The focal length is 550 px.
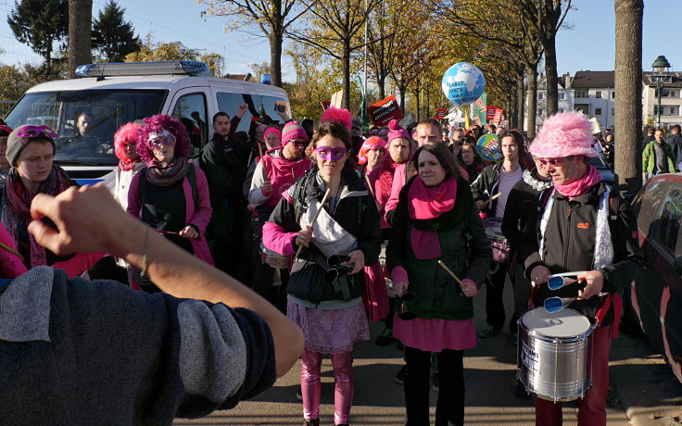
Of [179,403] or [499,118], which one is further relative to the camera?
[499,118]

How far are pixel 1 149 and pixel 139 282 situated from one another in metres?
2.02

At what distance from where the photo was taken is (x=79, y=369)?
0.87 metres

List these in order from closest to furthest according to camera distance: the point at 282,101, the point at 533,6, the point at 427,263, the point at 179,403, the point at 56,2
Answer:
1. the point at 179,403
2. the point at 427,263
3. the point at 282,101
4. the point at 533,6
5. the point at 56,2

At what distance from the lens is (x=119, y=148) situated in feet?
15.9

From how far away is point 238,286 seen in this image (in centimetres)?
112

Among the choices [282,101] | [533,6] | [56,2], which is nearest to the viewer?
[282,101]

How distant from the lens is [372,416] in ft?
12.9

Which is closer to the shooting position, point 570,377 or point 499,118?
point 570,377

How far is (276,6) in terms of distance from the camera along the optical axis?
1496cm

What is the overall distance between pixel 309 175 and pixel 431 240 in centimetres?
91

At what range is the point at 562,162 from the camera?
3178 mm

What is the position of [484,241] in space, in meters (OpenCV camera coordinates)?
(0.92, 0.18, 3.52)

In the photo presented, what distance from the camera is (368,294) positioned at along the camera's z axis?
149 inches

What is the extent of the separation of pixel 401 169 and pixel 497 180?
1061 mm

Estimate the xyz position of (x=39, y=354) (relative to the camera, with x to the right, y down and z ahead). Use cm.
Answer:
(-44, 21, 81)

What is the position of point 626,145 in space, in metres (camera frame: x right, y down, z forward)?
(3.35, -0.79, 6.43)

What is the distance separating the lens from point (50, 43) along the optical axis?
2029 inches

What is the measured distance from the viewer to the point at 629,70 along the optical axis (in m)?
6.12

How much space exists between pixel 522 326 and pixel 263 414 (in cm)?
200

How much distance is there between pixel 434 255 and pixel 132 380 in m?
2.68

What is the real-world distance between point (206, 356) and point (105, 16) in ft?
196

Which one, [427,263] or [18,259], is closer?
[18,259]
